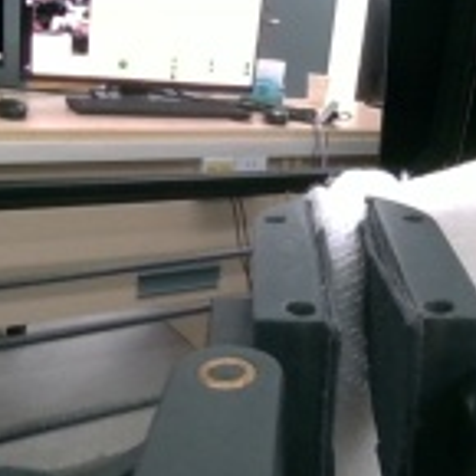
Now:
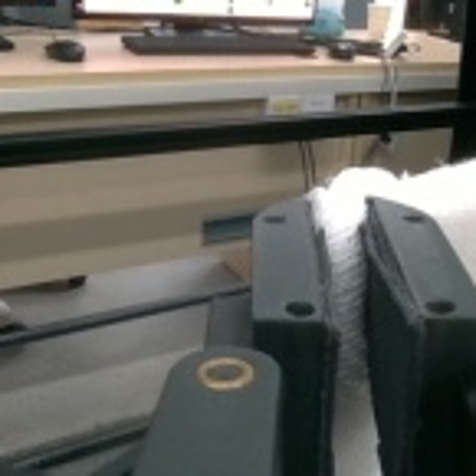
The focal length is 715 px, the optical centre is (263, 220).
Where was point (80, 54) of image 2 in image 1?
[23, 112]
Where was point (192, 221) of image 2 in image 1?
[127, 275]
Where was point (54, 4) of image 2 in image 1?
[2, 65]
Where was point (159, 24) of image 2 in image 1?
[104, 87]
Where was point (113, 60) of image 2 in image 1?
[56, 119]
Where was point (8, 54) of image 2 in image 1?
out of view
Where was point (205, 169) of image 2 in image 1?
[141, 224]
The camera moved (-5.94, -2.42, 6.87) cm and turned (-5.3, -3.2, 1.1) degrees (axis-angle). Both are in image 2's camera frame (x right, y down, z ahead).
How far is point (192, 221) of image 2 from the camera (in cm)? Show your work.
In image 1: (127, 275)
Lens distortion: small
With the camera's turn undone = (127, 275) rotated by (5.3, 3.2, -1.1) degrees = (169, 211)
Shift in x = 169 - 192 = -23 px
Pixels from centre = 169 - 263 = -94 px
Depth = (focal length * move right - pixels from centre * move ahead) / shift = (715 * (-5.94) - (-94) * 6.87) / (-23) = (-4247.1 - (-645.78)) / (-23) = -3601.32 / (-23) = 156.6 cm
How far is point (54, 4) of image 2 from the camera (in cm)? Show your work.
In image 1: (2, 65)
Lens distortion: small
With the camera's turn undone = (2, 65) rotated by (5.3, 3.2, -1.1) degrees = (37, 3)
Shift in x = 37 - 54 = -17 px
Pixels from centre = 37 - 263 = -226 px
Depth = (focal length * move right - pixels from centre * move ahead) / shift = (715 * (-5.94) - (-226) * 6.87) / (-17) = (-4247.1 - (-1552.62)) / (-17) = -2694.48 / (-17) = 158.5 cm
